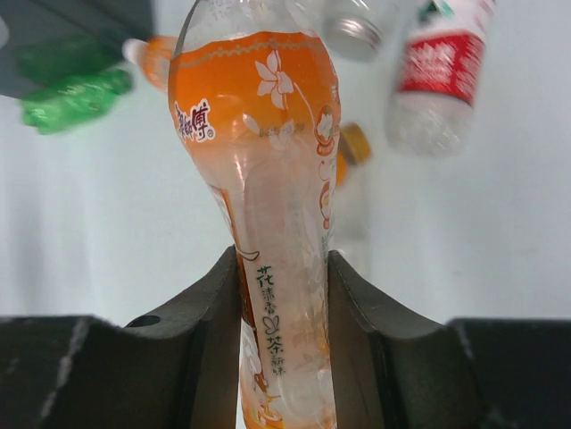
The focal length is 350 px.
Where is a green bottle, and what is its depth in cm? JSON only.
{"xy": [76, 100], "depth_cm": 46.6}
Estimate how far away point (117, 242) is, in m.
0.477
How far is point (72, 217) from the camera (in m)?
0.515
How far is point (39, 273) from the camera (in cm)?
54.1
